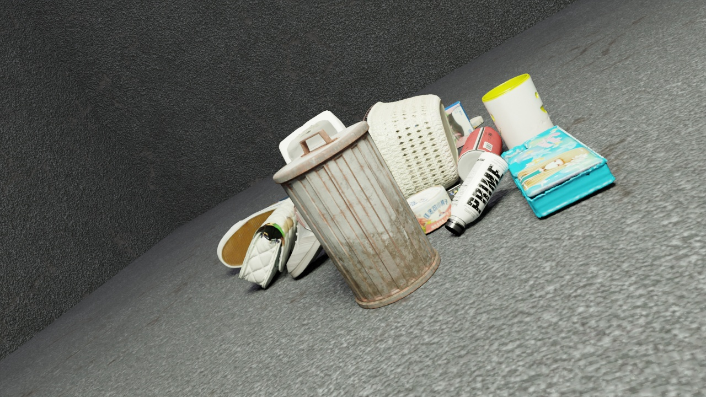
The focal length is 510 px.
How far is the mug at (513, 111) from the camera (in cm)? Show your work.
Edge pixels: (503, 82), (532, 137)
Actual span ≈ 10.2 cm
Span in pixels = √((532 − 503)² + (137 − 82)²) = 62 px
Depth = focal length × actual span ÷ span in pixels = 510 × 10.2 ÷ 62 = 83.9 cm
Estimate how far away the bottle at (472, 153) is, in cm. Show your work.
Edge pixels: (457, 170), (501, 139)
Actual span ≈ 9.0 cm
Span in pixels = √((501 − 457)² + (170 − 139)²) = 54 px
Depth = focal length × actual span ÷ span in pixels = 510 × 9.0 ÷ 54 = 85.0 cm
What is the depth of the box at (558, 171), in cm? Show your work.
Edge pixels: (524, 197), (604, 158)
Actual span ≈ 11.6 cm
Span in pixels = √((604 − 524)² + (197 − 158)²) = 89 px
Depth = focal length × actual span ÷ span in pixels = 510 × 11.6 ÷ 89 = 66.5 cm
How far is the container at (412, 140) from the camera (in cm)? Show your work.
Edge pixels: (382, 102), (406, 198)
Actual span ≈ 18.1 cm
Span in pixels = √((406 − 382)² + (198 − 102)²) = 99 px
Depth = focal length × actual span ÷ span in pixels = 510 × 18.1 ÷ 99 = 93.2 cm
